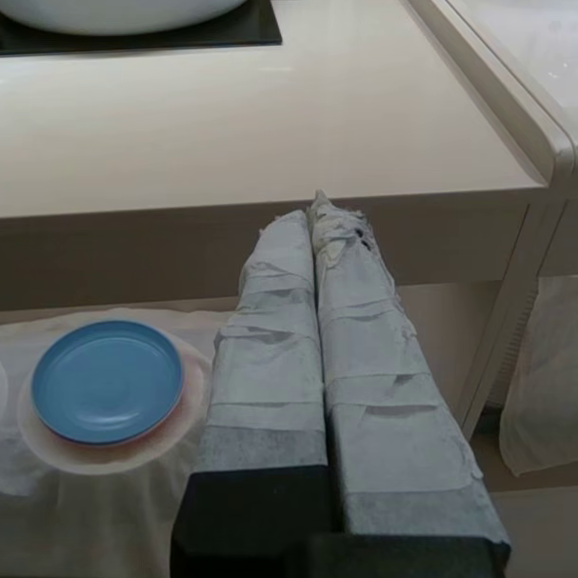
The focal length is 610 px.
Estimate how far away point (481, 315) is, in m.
0.557
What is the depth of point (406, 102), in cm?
53.0
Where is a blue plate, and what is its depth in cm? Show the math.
Position in the image: (108, 374)
Edges: (31, 382), (182, 382)
Apparent size = 182 - 31 = 151 px
True size ≈ 19.3 cm
Distance from the camera = focal length · true size / apparent size = 610 · 19.3 / 151 = 78.0 cm
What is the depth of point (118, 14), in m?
0.605
